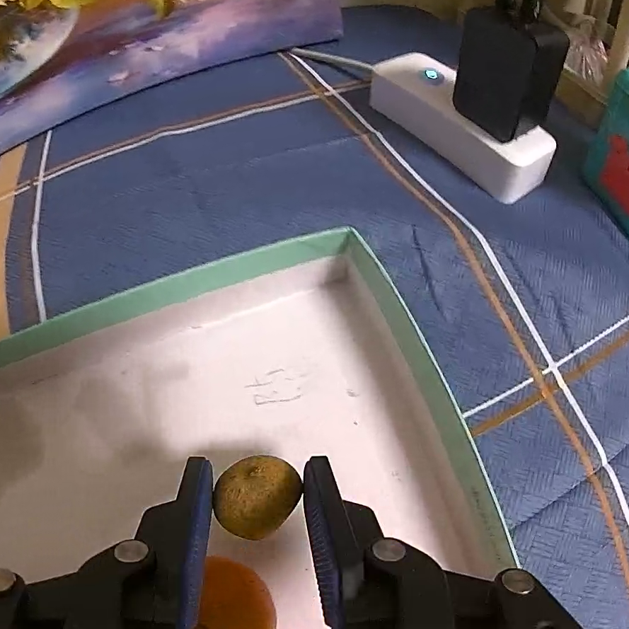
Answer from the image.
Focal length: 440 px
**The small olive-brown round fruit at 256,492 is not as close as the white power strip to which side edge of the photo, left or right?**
right

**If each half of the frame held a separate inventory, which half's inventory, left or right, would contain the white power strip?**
right

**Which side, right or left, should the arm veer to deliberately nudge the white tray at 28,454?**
left

